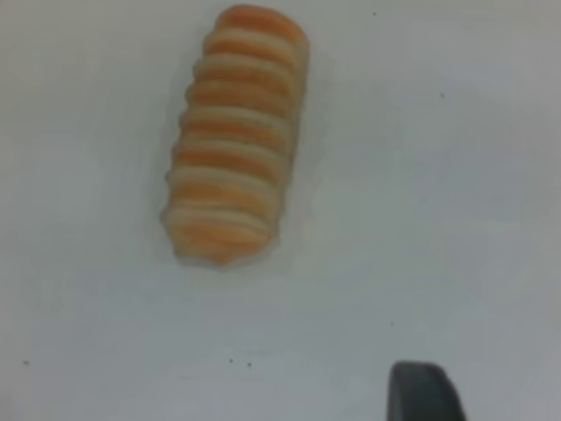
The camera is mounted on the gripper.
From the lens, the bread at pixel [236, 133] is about 41.2 centimeters away.
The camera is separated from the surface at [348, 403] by 41.3 centimeters.
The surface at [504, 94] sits 47.3 centimeters from the camera.
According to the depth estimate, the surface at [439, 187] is 45.4 centimeters from the camera.
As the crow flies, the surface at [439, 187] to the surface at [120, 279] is 18.3 centimeters.
